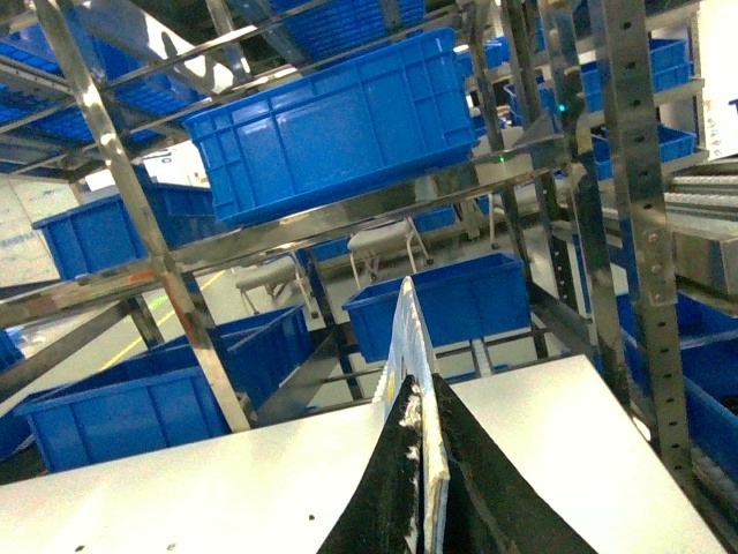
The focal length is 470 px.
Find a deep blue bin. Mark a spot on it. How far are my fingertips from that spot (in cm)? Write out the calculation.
Where the fingertips would meet: pixel (420, 391), depth ≈ 10.0 cm
Deep blue bin: pixel (364, 124), depth ≈ 65.5 cm
Forward = object depth - fingertip depth = 65.5 - 10.0 = 55.5 cm
Right of the fingertips ≈ -3.0 cm
Down from the fingertips ≈ -25.1 cm
Total distance = √(forward² + right² + down²) = √(55.5² + (-3.0)² + (-25.1)²) = 61.0 cm
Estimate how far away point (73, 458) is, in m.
0.981
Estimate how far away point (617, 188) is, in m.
0.685
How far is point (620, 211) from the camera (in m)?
0.700
